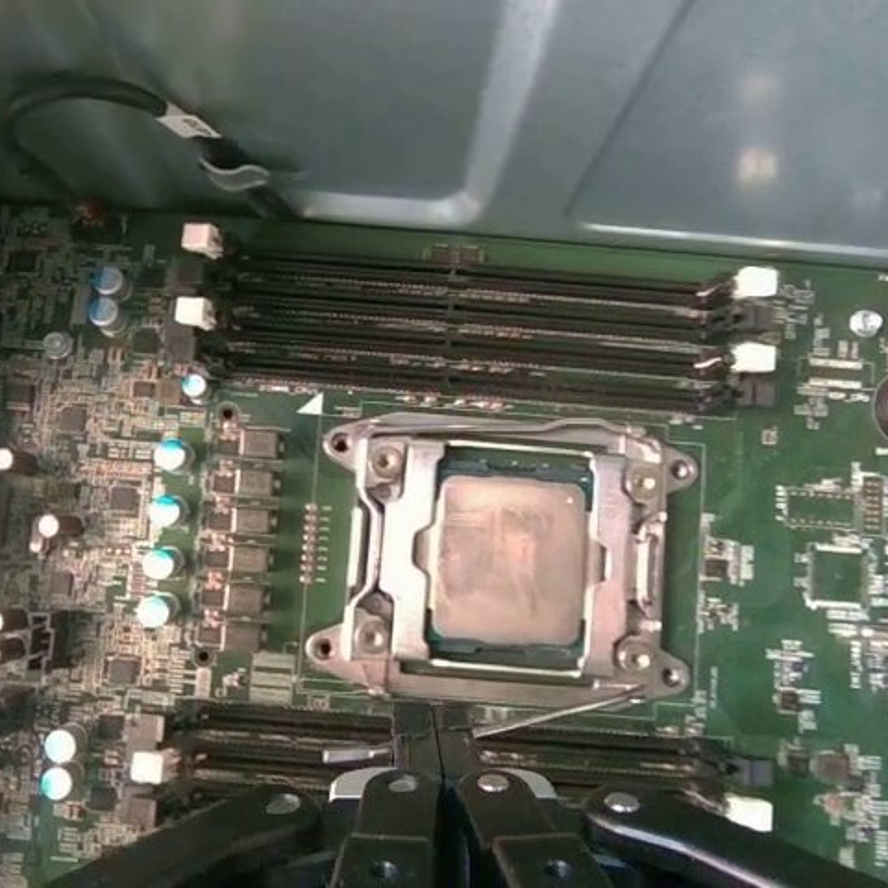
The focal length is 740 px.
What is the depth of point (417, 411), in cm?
20.5
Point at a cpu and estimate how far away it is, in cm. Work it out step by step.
Pixel: (509, 568)
Endpoints: (503, 645), (510, 478)
Apparent span = sqrt((510 - 503)**2 + (645 - 478)**2) = 167 px
Physical span ~ 4.3 cm
Depth = focal length * physical span / apparent span = 740 * 4.3 / 167 = 19.1 cm
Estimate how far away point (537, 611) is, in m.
0.191
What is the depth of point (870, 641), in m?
0.199
